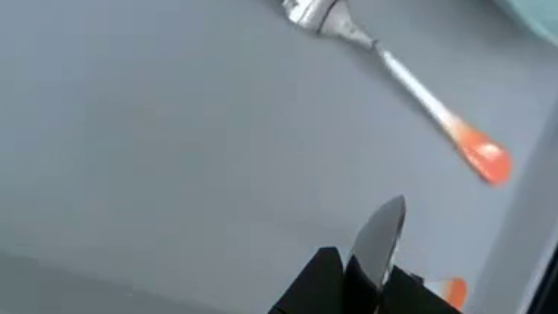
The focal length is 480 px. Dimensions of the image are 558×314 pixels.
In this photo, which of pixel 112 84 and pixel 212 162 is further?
pixel 212 162

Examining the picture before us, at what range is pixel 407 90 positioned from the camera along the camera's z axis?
0.23 meters

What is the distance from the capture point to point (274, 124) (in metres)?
0.20

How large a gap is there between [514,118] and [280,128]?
15.4cm

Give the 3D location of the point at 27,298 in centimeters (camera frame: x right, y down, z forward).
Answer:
(-8.4, 4.7, 15.9)

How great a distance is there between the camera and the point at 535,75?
0.908 feet

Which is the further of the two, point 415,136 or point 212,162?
point 415,136

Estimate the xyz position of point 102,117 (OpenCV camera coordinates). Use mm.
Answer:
(-62, -14, 172)

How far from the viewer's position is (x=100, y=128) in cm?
17.2

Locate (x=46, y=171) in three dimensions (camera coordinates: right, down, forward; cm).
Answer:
(-7.9, 0.5, 16.6)

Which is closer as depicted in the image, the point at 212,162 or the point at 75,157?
the point at 75,157

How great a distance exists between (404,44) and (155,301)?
6.31 inches

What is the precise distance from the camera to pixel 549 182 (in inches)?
11.49

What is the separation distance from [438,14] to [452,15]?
0.033 feet

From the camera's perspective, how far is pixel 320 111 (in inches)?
8.36

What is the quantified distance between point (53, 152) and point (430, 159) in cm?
17.7

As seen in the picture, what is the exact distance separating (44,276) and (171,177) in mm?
56

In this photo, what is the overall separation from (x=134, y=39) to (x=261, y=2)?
5.2 centimetres

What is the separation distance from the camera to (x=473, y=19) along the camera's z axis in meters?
0.25

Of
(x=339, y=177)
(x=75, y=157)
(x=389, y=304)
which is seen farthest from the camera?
(x=339, y=177)

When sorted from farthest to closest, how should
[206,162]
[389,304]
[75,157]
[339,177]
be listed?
[339,177], [206,162], [75,157], [389,304]

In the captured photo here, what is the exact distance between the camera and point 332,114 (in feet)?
0.71

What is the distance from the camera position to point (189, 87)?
185mm
